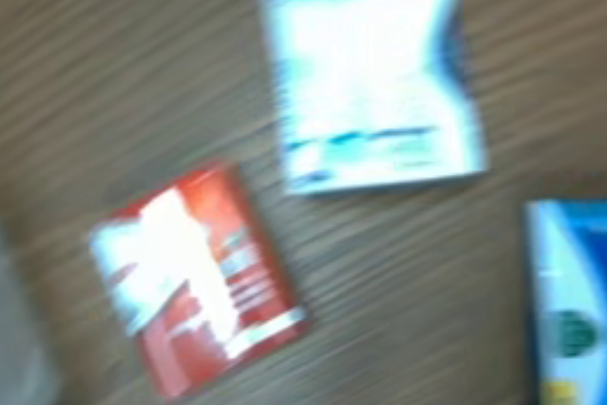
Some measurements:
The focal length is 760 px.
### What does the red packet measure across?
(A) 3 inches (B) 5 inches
A

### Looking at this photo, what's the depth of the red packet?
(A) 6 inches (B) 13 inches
B

